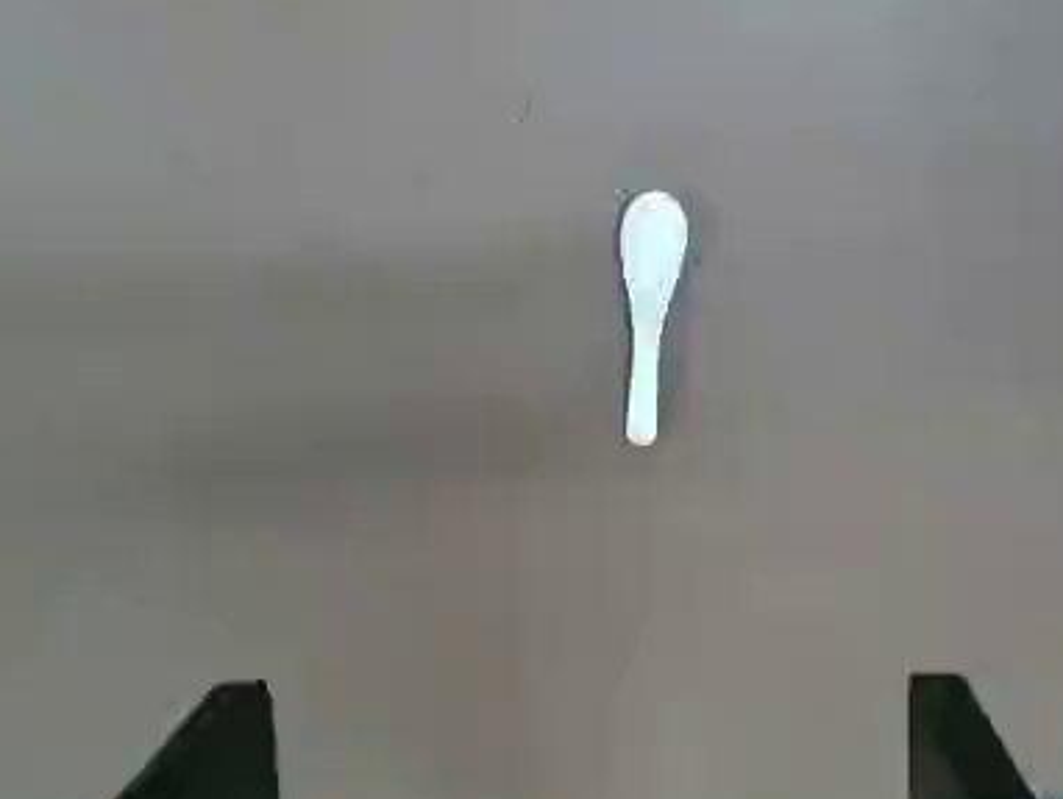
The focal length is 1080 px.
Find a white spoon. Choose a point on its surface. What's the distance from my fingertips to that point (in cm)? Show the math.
Where the fingertips would meet: pixel (601, 683), depth ≈ 15.6 cm
White spoon: pixel (652, 229), depth ≈ 59.2 cm
Forward = object depth - fingertip depth = 59.2 - 15.6 = 43.6 cm
Right of the fingertips ≈ 0.4 cm
Down from the fingertips ≈ -9.6 cm
Straight-line distance = sqrt(forward^2 + right^2 + down^2) = sqrt(43.6^2 + 0.4^2 + (-9.6)^2) = 44.6 cm
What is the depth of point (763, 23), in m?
0.589
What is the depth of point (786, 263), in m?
0.615
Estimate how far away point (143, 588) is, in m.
0.645
